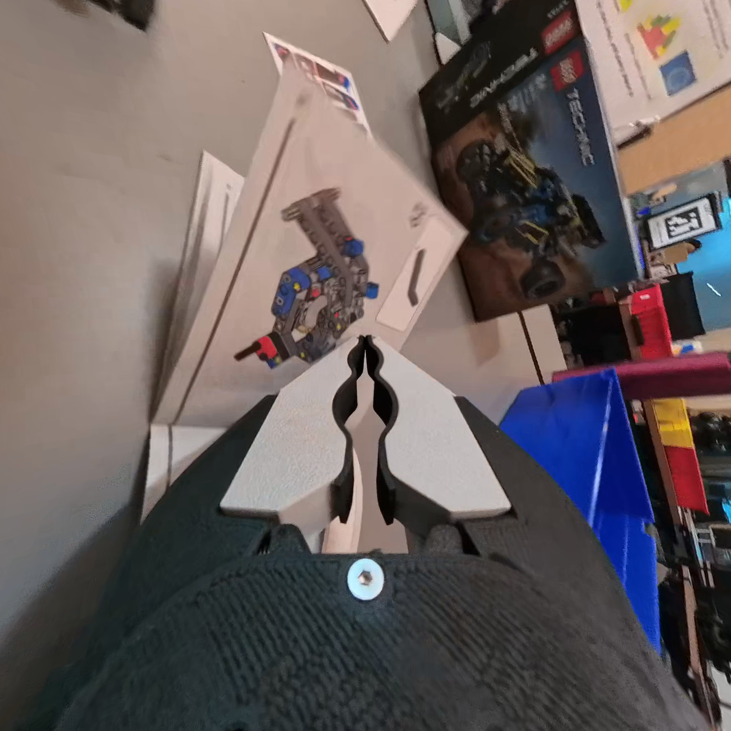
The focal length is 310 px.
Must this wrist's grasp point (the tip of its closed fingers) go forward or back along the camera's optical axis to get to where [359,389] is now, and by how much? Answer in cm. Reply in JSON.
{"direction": "forward", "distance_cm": 2.4}

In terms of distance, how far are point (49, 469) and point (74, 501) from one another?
0.01 m

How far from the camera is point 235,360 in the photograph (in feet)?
0.41

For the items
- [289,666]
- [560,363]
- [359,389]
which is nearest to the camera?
[289,666]

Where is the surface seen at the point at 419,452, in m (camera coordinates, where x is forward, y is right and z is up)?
(0.076, 0.013, -0.022)

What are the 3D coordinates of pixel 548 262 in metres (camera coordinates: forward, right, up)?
(0.287, 0.171, 0.096)

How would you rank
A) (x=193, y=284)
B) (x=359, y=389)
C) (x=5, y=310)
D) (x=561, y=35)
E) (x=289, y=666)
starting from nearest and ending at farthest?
(x=289, y=666), (x=5, y=310), (x=193, y=284), (x=359, y=389), (x=561, y=35)

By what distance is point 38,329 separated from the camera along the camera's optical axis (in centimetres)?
10.6

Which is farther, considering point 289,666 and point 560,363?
point 560,363

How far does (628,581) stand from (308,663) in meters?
0.45

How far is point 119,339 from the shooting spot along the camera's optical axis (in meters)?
0.12

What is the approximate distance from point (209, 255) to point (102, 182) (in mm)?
45

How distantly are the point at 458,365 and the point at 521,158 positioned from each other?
0.20 m

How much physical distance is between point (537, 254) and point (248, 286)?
11.13 inches

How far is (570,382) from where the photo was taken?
36.9 cm

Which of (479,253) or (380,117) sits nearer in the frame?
(380,117)

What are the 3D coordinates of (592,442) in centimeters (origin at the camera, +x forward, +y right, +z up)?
(24.6, 18.2, -6.2)

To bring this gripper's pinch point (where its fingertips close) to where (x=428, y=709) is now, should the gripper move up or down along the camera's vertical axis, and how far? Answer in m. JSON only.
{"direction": "down", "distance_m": 0.057}

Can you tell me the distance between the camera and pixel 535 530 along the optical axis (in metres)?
0.06

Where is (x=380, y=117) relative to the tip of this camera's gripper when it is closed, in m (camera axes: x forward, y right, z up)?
(0.126, 0.014, 0.211)

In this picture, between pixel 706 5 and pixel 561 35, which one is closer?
pixel 561 35

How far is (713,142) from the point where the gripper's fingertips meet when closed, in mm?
435

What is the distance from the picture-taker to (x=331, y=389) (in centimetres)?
9.7

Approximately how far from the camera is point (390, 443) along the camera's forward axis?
7.9 centimetres

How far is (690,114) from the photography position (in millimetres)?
306

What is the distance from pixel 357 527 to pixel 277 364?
0.10m

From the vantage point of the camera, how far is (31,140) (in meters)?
0.11
